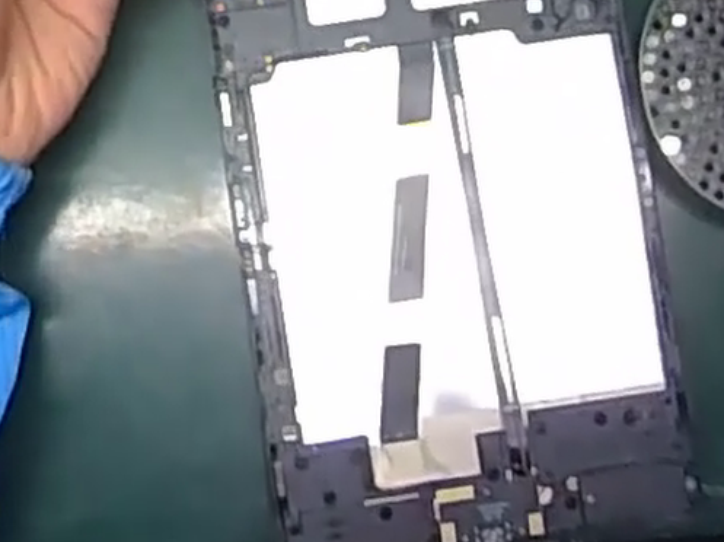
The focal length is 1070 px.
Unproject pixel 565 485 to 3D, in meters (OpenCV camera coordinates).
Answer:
(0.073, 0.076, 0.381)

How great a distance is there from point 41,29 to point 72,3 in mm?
14

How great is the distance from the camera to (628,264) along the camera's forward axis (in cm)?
38.8

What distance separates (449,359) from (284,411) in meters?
0.062

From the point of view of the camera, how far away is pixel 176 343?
0.416 m

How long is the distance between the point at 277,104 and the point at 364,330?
0.290 ft

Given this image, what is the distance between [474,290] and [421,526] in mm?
86

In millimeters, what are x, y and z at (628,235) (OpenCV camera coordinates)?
(98, -13, 388)

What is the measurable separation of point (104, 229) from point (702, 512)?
25.3 cm

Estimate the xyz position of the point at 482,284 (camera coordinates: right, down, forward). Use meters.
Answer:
(0.044, 0.005, 0.387)

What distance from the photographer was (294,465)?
386 millimetres

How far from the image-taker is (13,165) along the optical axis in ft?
1.244

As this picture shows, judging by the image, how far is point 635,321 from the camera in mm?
387

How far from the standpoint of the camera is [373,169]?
1.272 feet

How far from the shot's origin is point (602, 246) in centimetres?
39.0

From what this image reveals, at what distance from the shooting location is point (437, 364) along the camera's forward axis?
1.270 feet

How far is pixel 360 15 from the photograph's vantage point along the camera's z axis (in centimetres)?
39.0

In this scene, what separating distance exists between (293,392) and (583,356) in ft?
0.348
